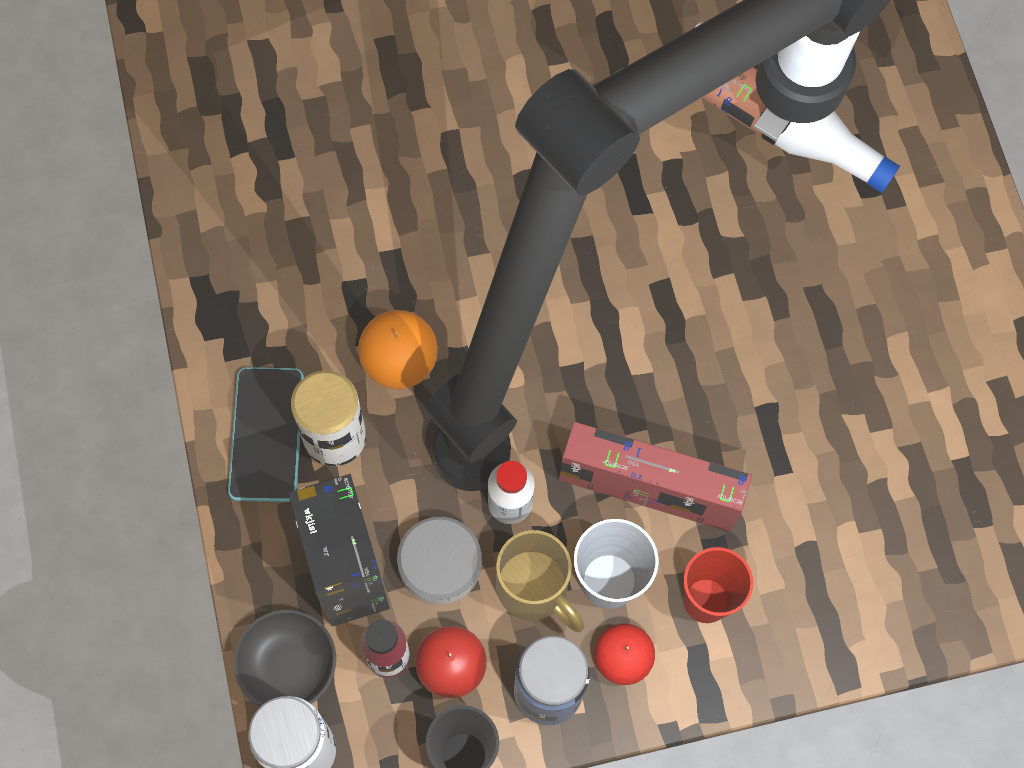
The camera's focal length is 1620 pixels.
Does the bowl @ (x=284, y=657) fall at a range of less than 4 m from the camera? Yes
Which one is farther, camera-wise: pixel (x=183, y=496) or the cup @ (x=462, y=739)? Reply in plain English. Looking at pixel (x=183, y=496) and the cup @ (x=462, y=739), the one further back is pixel (x=183, y=496).
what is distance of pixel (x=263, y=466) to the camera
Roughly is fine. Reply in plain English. The estimated depth of pixel (x=263, y=466) from the camera is 1.7 m.
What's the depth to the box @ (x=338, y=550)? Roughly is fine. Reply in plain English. The box @ (x=338, y=550) has a depth from the camera of 1.5 m.
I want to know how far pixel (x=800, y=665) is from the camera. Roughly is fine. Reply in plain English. The range from the camera to pixel (x=800, y=665) is 1.6 m.
